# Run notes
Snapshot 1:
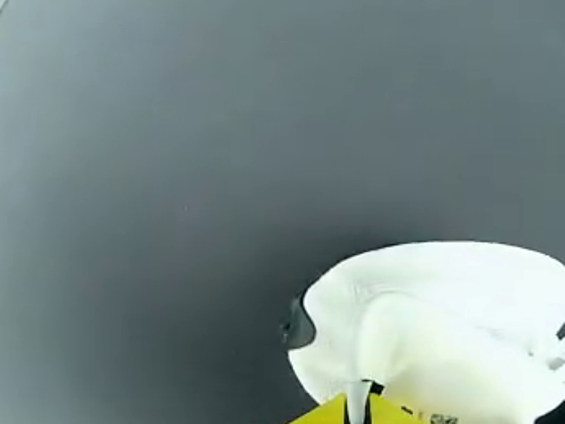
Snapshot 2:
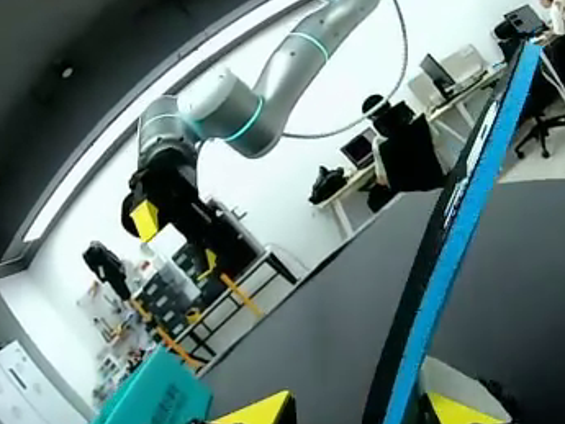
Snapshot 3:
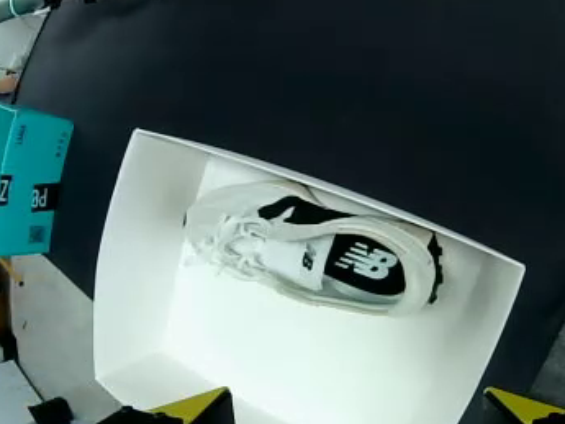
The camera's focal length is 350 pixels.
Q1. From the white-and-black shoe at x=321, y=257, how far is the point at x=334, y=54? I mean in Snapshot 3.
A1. Between the white-and-black shoe at x=321, y=257 and the point at x=334, y=54, the distance is 26.1 cm.

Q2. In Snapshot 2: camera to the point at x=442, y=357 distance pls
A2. The range from the camera to the point at x=442, y=357 is 26.8 cm.

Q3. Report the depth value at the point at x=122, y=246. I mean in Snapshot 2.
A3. The distance between the lens and the point at x=122, y=246 is 317.6 cm.

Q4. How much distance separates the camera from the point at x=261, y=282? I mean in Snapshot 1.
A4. Relative to the camera, the point at x=261, y=282 sits at a depth of 18.2 cm.

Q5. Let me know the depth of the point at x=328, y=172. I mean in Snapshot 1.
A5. The point at x=328, y=172 appears at a camera distance of 18.0 cm.

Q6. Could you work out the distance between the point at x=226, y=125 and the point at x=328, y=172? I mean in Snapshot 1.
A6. The segment joining the point at x=226, y=125 and the point at x=328, y=172 has a length of 6.6 cm.

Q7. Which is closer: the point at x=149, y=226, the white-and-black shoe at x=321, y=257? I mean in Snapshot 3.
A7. Checking the point at x=149, y=226 against the white-and-black shoe at x=321, y=257, the one with less depth is the white-and-black shoe at x=321, y=257.

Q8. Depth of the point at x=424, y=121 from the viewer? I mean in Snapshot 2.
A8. The camera sees the point at x=424, y=121 at a depth of 223.2 cm.

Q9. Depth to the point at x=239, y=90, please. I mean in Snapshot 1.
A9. As far as I can tell, the point at x=239, y=90 is 19.6 cm from the camera.

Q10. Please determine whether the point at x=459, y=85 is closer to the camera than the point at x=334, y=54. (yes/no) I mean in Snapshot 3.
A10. yes

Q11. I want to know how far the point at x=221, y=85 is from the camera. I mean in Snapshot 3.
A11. The range from the camera to the point at x=221, y=85 is 46.8 cm.

